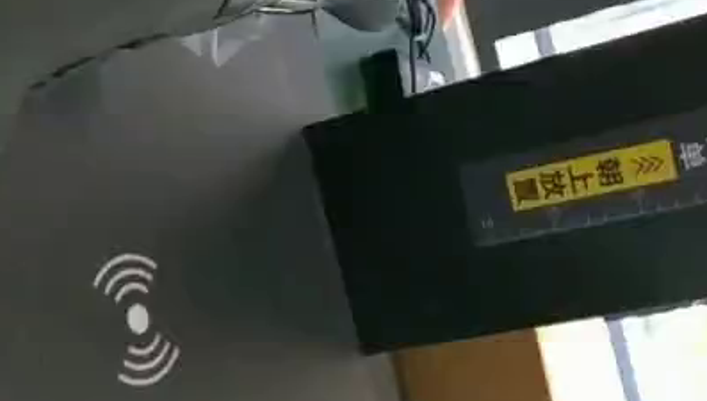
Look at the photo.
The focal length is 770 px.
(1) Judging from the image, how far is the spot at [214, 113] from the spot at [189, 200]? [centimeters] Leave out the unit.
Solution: 5.3
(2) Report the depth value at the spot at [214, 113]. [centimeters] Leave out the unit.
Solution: 39.7
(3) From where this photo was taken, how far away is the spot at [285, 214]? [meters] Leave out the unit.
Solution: 0.434
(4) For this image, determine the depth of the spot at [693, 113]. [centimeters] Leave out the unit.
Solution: 35.4
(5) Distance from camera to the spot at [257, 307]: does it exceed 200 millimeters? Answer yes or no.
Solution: Yes.
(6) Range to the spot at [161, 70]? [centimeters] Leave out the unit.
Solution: 36.9
